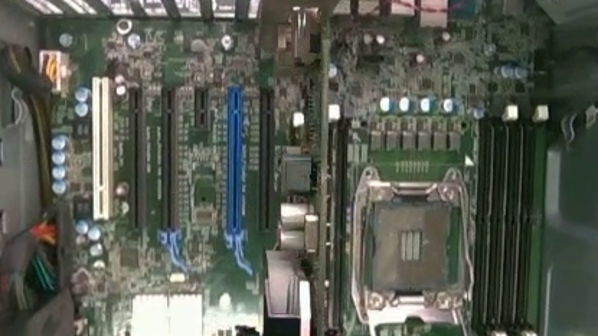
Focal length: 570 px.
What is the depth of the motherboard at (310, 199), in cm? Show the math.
Real size ≈ 31.5 cm
Edges: (56, 199), (541, 199)
Apparent size = 541 − 56 = 485 px
Distance = focal length × real size ÷ apparent size = 570 × 31.5 ÷ 485 = 37.0 cm
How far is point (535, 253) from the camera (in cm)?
37.8
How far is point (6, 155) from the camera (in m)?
0.308
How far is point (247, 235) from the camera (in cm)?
36.5
